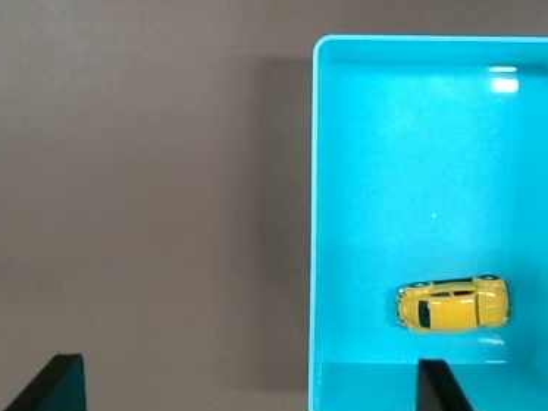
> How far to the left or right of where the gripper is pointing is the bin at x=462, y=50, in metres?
right 0.157 m
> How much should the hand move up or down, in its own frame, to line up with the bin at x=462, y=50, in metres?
up 0.119 m
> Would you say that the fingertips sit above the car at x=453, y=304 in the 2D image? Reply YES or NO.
NO
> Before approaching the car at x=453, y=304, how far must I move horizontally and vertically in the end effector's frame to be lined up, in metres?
right 0.165 m, down 0.114 m
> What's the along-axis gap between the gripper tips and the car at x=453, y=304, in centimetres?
35.8 cm
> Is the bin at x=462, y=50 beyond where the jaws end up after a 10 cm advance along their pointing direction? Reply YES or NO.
YES
